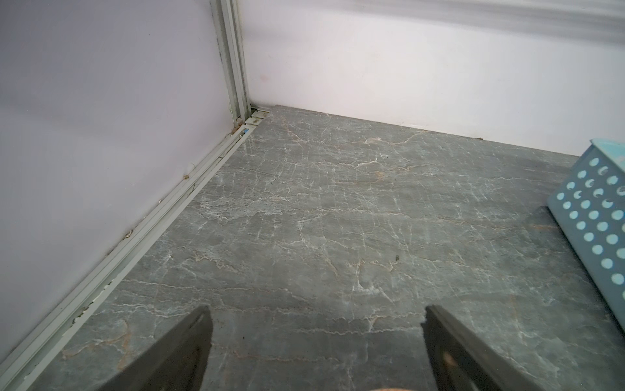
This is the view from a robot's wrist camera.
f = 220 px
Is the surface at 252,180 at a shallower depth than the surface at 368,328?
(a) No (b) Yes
(a)
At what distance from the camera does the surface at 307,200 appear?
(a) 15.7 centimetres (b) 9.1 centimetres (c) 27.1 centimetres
(c)
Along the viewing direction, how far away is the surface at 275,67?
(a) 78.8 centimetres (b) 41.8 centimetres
(b)
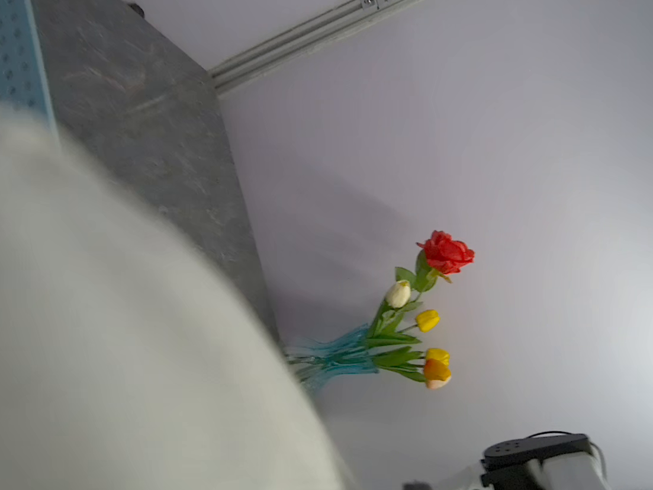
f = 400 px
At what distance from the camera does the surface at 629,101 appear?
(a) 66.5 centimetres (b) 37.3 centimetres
(a)
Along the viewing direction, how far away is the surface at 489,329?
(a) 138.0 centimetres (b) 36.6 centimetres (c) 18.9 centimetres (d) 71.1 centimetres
(d)
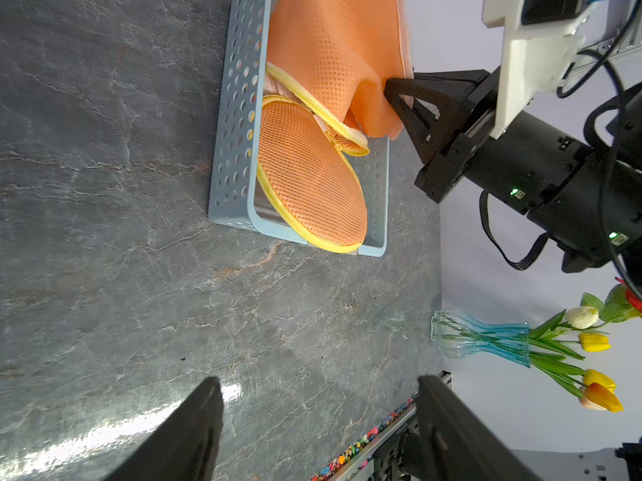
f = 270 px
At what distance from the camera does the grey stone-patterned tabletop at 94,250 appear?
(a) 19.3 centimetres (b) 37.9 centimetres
(a)
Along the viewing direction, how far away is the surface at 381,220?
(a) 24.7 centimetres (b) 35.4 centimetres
(b)
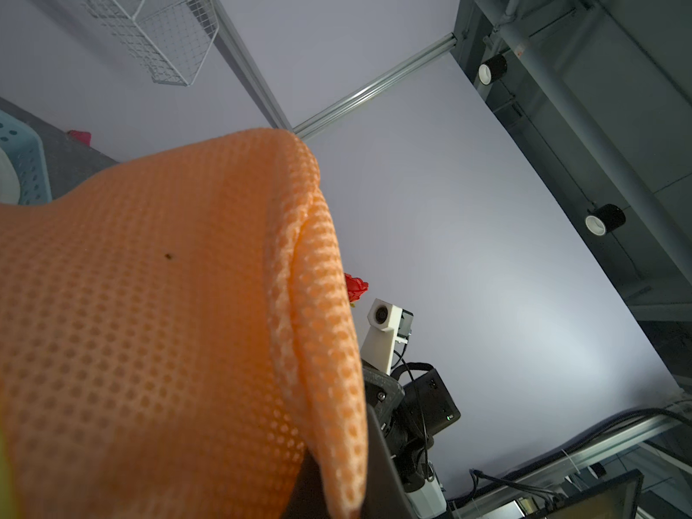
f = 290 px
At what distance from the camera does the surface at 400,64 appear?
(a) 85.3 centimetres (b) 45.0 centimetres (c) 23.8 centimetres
(a)
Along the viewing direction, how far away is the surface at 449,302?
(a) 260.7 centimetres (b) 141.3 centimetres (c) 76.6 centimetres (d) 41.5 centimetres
(c)
